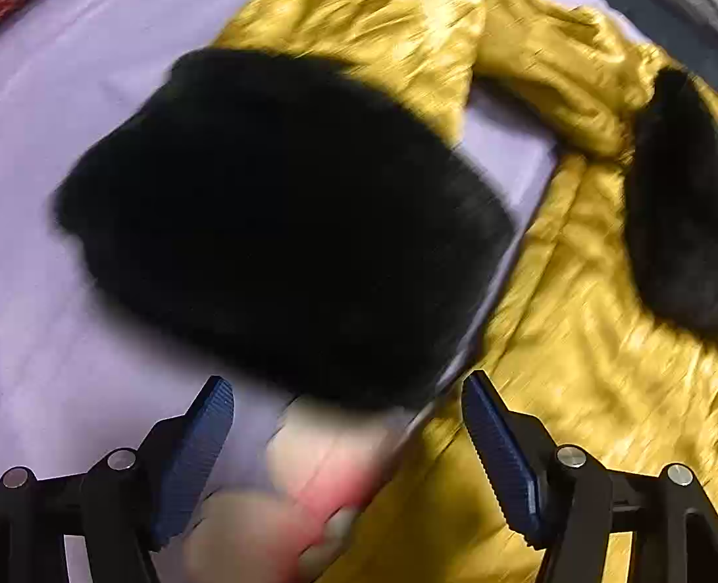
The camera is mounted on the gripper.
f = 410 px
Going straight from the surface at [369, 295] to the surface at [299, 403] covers 6.2 cm.
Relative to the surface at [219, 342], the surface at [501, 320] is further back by 3.6 cm.
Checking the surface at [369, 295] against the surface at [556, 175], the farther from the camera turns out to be the surface at [556, 175].
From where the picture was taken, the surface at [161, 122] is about 13.1 cm away.
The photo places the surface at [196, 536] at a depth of 14.3 cm.
